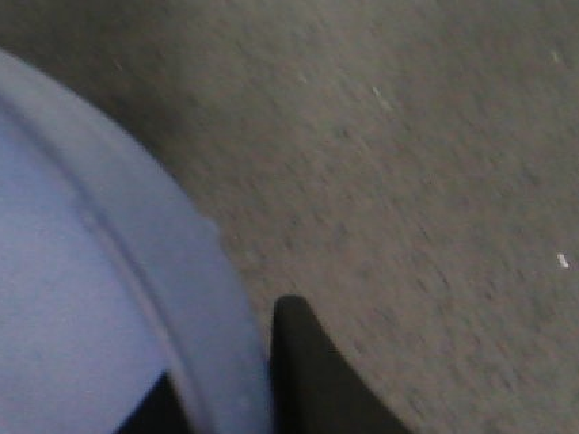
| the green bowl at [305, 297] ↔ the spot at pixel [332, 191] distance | no green bowl in this image |
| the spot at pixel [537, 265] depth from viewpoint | 36.3 cm |
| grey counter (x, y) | [469, 105] |
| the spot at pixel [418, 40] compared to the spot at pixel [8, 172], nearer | the spot at pixel [8, 172] |
